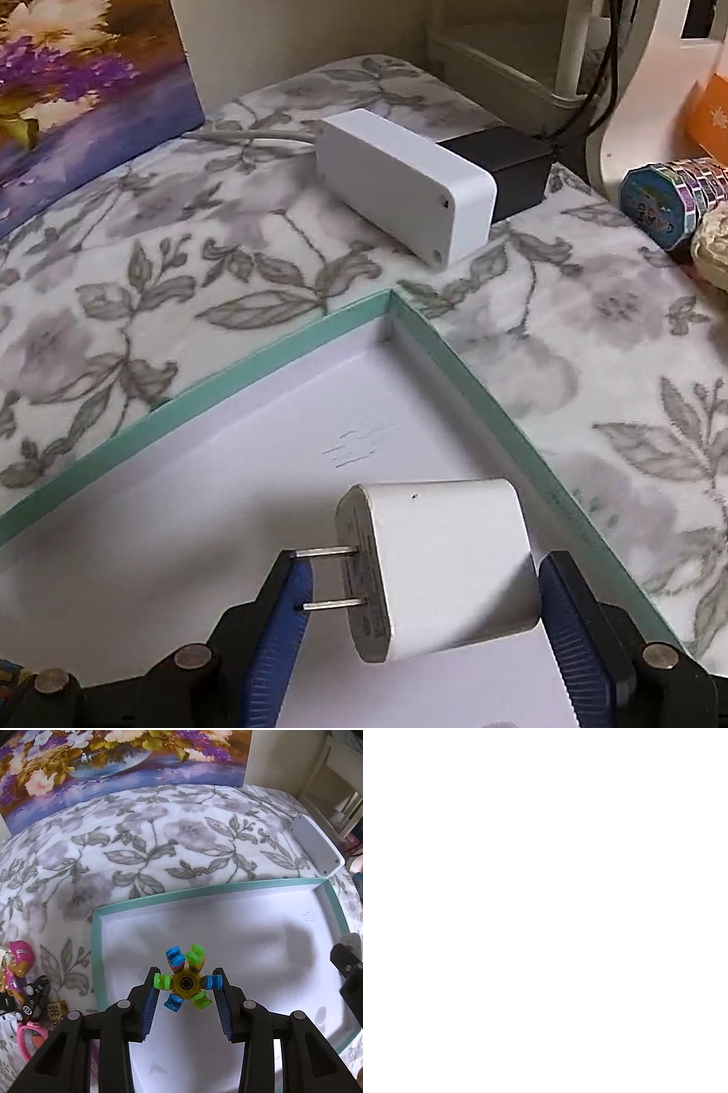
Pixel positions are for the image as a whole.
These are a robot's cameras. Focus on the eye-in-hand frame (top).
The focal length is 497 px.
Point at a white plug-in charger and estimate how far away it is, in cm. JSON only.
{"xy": [447, 574], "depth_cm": 10.7}
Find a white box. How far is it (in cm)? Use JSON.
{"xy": [407, 181], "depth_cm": 21.4}
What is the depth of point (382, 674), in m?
0.158
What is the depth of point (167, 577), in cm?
17.1
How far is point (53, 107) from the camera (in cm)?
22.9
